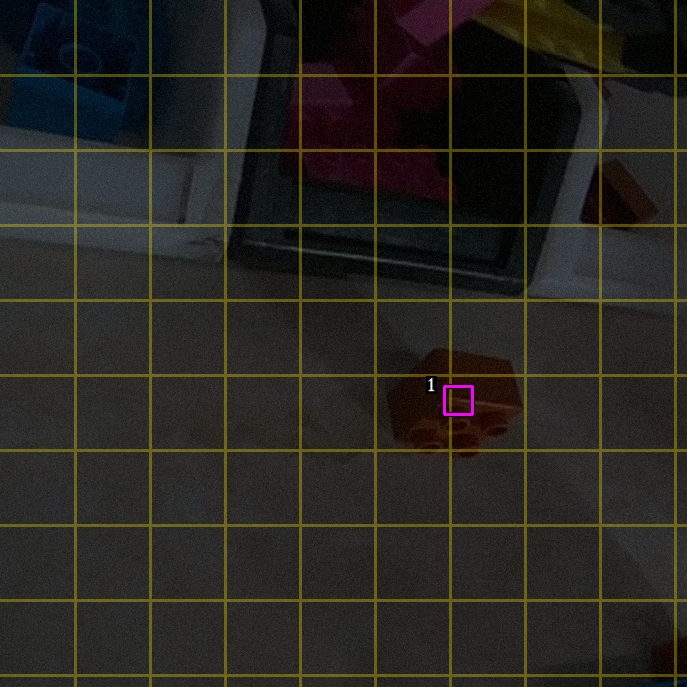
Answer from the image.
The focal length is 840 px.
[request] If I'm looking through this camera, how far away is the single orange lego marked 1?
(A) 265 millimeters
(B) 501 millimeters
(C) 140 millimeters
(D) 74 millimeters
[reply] A
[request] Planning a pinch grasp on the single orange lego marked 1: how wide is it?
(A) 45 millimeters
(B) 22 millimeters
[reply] A
